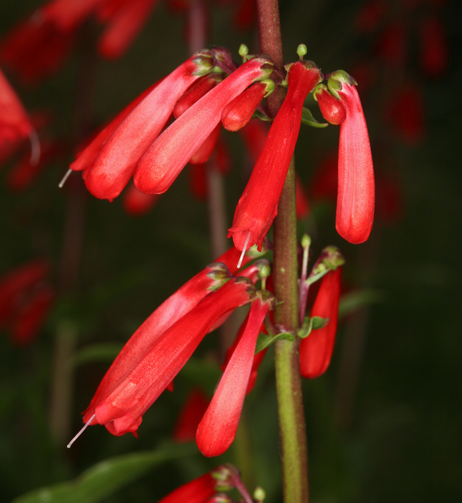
From the lens, the red flower tube at [274, 162] is about 12 cm away.
Between the white stamen at [243, 250] and pixel [329, 301], the one that lies farther from the camera is pixel [329, 301].
The range from the camera to pixel [189, 322] is 12 cm.
